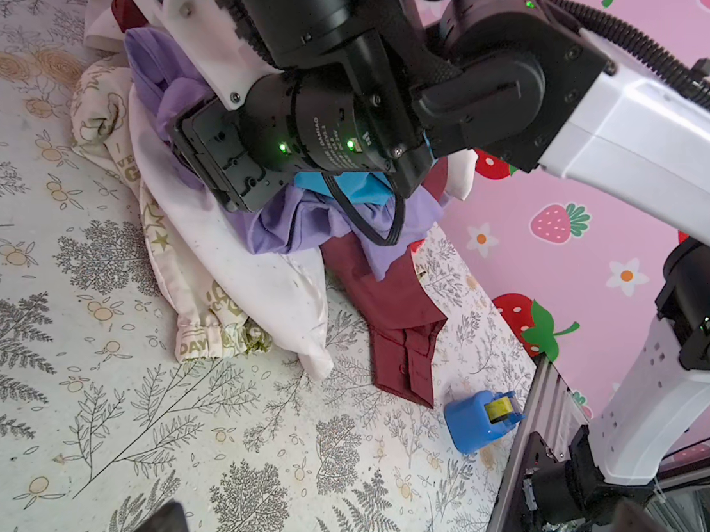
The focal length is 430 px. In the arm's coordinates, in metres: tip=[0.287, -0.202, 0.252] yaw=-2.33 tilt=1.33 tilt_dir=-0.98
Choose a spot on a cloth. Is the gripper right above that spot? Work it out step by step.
Cloth: pixel (217, 333)
Spot straight below the gripper: below the image
Offset right in the image: about 0.000 m
Offset up in the image: about 0.176 m
Image right, in the arm's axes = (cos(yaw), sin(yaw)) = (cos(-2.33), sin(-2.33)) = (-0.688, -0.725)
Image up, in the arm's axes = (-sin(yaw), cos(yaw)) = (0.725, -0.688)
Move = offset right * image right + offset up * image up = 0.000 * (-0.688, -0.725) + 0.176 * (0.725, -0.688) = (0.128, -0.121) m
Goal = tip + move = (0.287, -0.202) + (0.128, -0.121) = (0.415, -0.323) m
Distance to move = sqrt(0.128^2 + (-0.121)^2) = 0.176 m
Lined up (within 0.02 m)? 0.176 >= 0.02, so no
